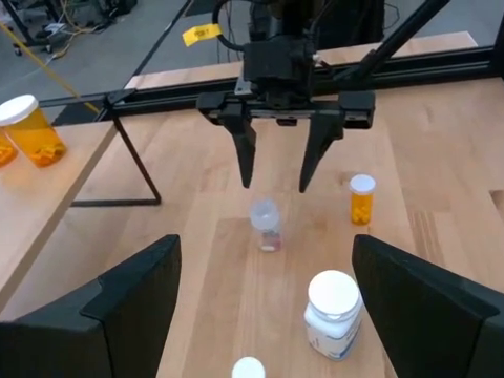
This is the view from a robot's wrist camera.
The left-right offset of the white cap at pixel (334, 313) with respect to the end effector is 2.6 in to the right.
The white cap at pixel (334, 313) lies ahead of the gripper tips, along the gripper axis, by 4.5 in.
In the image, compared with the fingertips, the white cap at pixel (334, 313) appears lower.
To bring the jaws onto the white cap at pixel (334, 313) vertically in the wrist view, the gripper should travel 4.7 in down.
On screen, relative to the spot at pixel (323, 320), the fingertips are higher.
